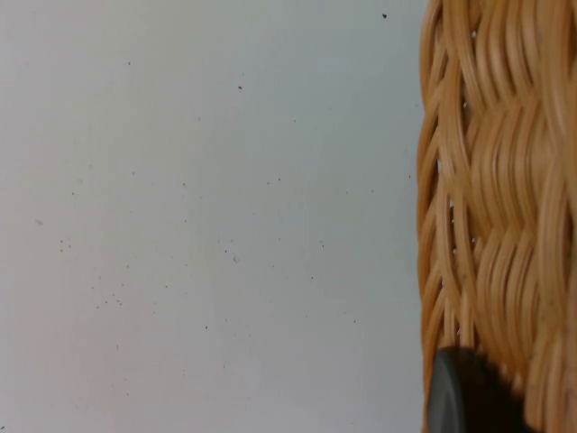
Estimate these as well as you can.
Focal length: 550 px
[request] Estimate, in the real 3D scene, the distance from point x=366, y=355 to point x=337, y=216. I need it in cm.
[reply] About 7.3 centimeters.
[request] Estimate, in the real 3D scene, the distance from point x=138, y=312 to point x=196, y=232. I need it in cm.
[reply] About 4.3 centimeters.
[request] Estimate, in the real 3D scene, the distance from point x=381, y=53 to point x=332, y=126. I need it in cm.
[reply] About 5.0 centimeters.
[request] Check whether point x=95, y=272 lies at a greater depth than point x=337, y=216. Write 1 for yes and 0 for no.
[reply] 0
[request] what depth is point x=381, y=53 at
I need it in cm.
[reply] About 29.1 centimeters.
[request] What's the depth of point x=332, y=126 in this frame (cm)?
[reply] About 27.8 centimeters.
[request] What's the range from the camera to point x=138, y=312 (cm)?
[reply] About 24.0 centimeters.
